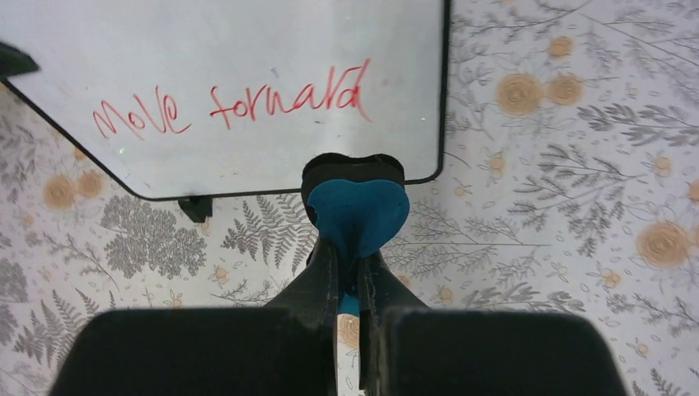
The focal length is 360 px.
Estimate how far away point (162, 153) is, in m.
0.297
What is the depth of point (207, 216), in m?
0.364
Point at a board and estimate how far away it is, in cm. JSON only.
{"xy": [202, 92], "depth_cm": 24.3}
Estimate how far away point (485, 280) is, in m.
0.331
